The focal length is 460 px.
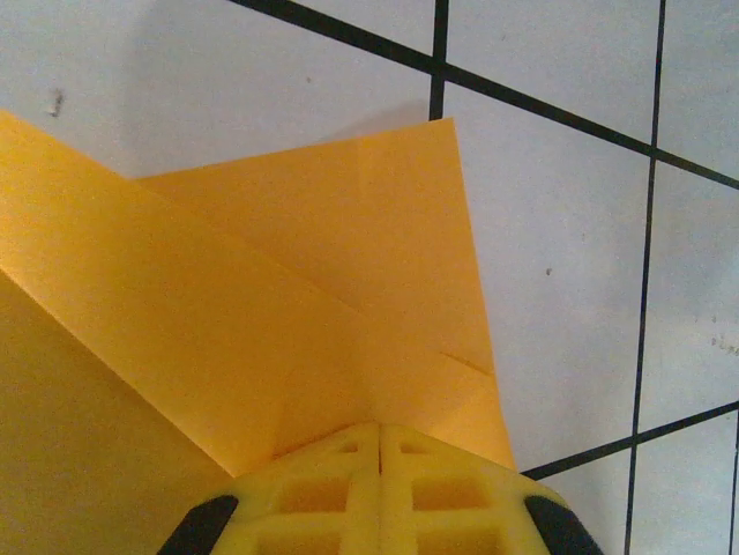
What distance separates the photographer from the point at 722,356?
199mm

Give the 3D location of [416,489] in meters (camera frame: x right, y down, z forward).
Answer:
(0.008, 0.032, 0.070)

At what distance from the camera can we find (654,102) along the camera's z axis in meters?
0.154

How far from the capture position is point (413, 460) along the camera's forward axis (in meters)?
0.075

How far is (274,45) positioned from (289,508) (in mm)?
77

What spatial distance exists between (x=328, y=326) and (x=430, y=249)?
0.031 metres

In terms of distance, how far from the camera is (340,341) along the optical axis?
8.0 cm

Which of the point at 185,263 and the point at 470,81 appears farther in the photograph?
the point at 470,81

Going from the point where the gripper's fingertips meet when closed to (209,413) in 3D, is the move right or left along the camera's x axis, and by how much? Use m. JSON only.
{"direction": "left", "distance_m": 0.025}

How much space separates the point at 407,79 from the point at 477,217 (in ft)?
0.117

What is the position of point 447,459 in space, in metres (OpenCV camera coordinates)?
(0.013, 0.029, 0.075)

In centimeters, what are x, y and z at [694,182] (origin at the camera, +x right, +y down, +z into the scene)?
(12.6, -3.8, 17.5)

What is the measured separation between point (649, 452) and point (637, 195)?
3.66 inches

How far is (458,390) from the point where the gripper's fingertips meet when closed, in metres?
0.022

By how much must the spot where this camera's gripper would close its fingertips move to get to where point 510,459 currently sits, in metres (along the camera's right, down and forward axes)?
(0.036, 0.013, 0.025)

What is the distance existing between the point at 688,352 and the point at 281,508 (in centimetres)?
18.0

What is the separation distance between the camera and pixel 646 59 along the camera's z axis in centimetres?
15.0

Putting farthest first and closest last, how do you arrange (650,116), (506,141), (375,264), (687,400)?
(687,400) → (650,116) → (506,141) → (375,264)

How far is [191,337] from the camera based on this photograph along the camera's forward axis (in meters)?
0.064

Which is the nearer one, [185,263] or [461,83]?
[185,263]

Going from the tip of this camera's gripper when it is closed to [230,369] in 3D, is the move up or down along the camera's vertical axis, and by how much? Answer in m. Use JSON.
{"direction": "up", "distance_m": 0.021}

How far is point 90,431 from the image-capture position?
2.37 inches

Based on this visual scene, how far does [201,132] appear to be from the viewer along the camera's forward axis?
0.074 metres

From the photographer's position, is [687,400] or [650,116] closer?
[650,116]

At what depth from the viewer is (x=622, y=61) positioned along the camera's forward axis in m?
0.142

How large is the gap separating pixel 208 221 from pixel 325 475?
0.043 metres

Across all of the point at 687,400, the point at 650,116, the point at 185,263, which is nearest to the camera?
the point at 185,263
